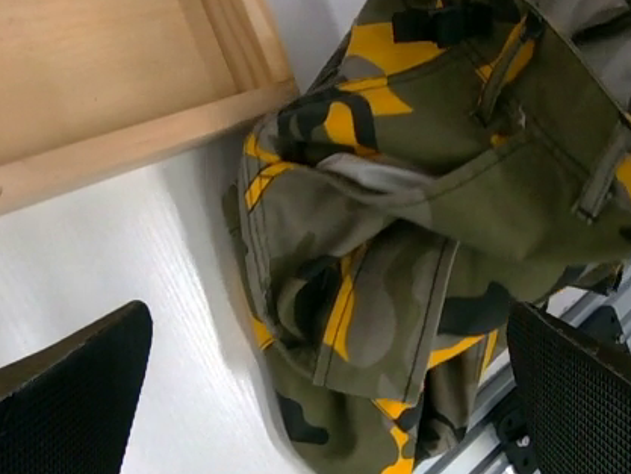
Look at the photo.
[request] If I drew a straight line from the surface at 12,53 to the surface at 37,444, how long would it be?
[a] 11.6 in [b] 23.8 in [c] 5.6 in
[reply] a
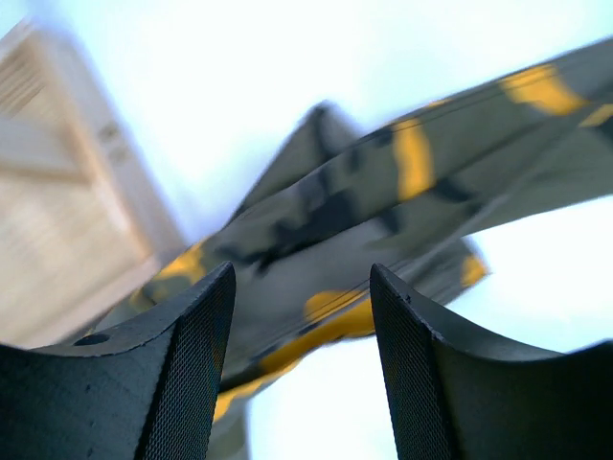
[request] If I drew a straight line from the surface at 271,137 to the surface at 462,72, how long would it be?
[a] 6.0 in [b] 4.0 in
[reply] a
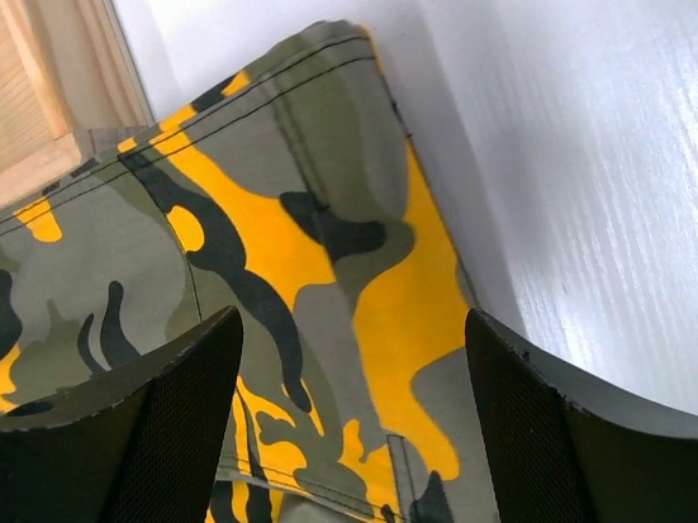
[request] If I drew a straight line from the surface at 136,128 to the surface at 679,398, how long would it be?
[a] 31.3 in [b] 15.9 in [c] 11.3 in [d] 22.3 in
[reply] c
